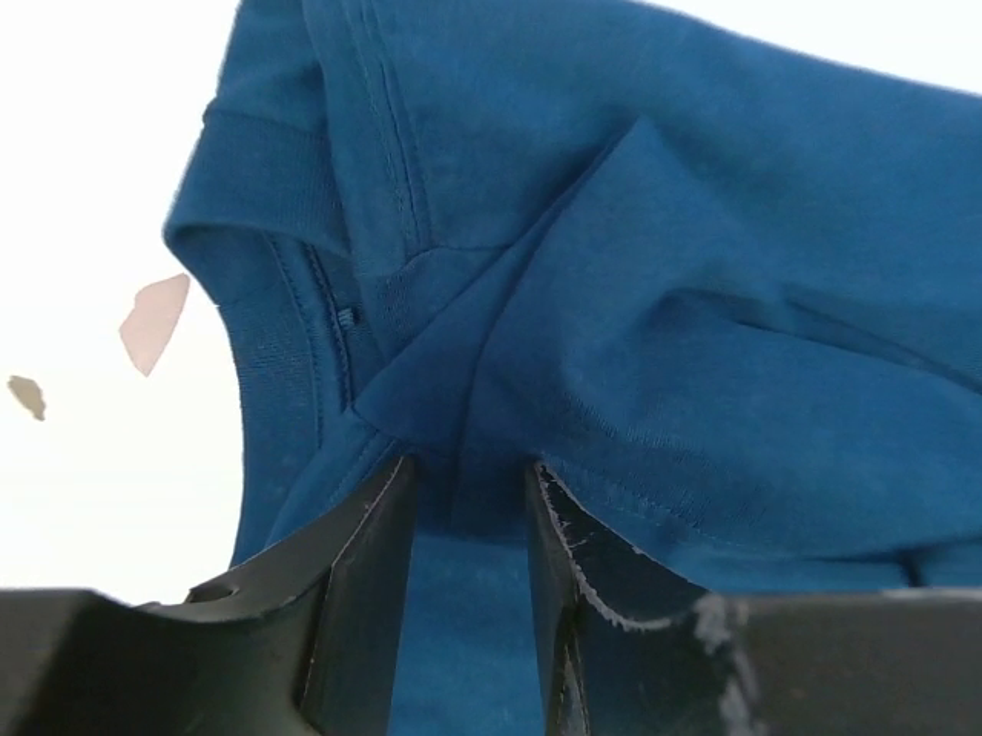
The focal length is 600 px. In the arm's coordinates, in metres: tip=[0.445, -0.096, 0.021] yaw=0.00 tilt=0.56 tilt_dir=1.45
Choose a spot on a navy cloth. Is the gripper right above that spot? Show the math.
Navy cloth: pixel (629, 244)
Where the gripper would land: (467, 471)
Gap right in the picture ~ 0.035 m
Gap up in the picture ~ 0.056 m
Picture right, in the arm's axes = (cos(yaw), sin(yaw)) = (cos(0.00), sin(0.00)) = (1.000, 0.000)
Picture up, in the arm's axes = (-sin(yaw), cos(yaw)) = (0.000, 1.000)
Move = gap right * picture right + gap up * picture up = 0.035 * (1.000, 0.000) + 0.056 * (0.000, 1.000) = (0.035, 0.056) m
New position = tip + move = (0.445, -0.096) + (0.035, 0.056) = (0.480, -0.040) m
Distance to move = sqrt(0.035**2 + 0.056**2) = 0.066 m
Lined up (within 0.02 m)? 0.066 >= 0.02, so no
